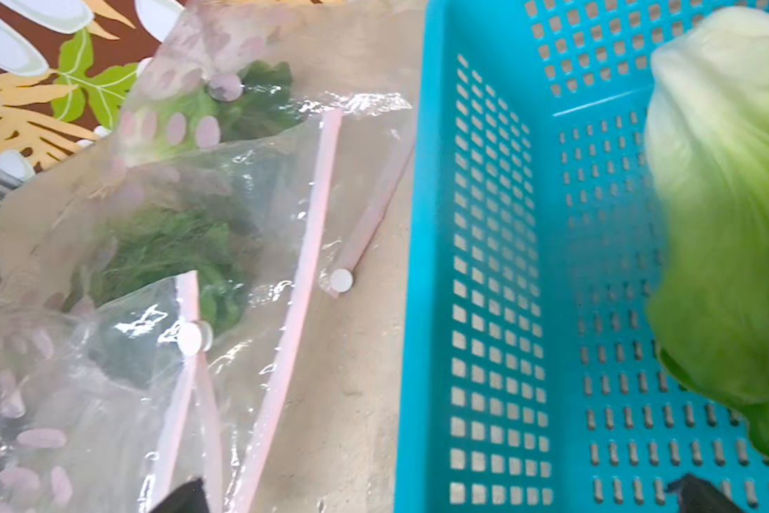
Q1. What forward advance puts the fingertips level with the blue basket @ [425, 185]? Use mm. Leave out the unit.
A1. 138

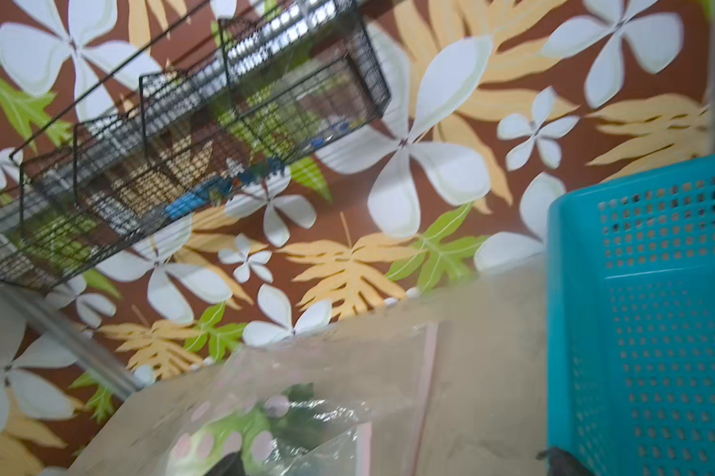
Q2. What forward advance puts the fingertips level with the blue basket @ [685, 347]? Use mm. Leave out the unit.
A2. 178

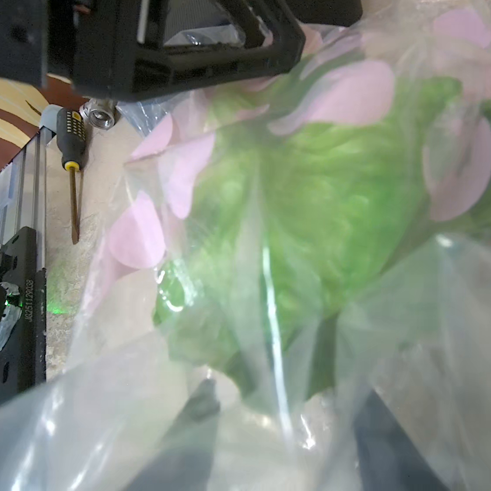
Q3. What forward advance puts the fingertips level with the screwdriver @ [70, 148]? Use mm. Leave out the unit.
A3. 272

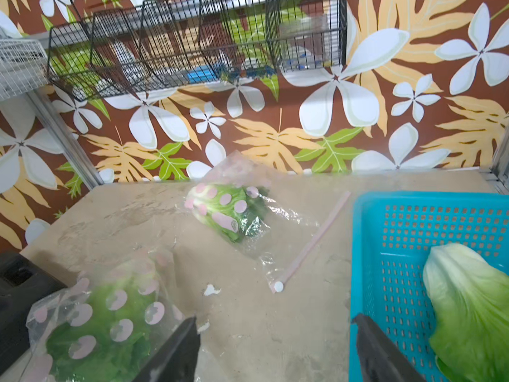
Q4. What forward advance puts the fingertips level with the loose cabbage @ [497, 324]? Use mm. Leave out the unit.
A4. 100

